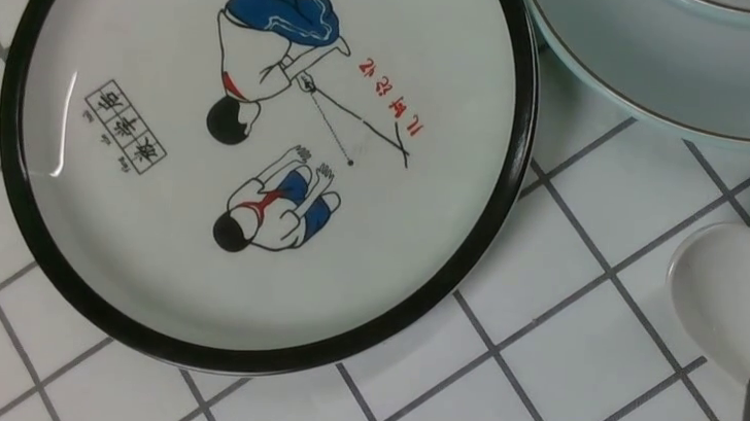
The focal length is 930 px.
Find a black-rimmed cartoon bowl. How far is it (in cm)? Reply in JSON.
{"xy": [267, 105], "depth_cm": 33.1}
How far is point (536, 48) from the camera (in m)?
0.307
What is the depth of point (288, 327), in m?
0.312
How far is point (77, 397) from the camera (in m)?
0.327
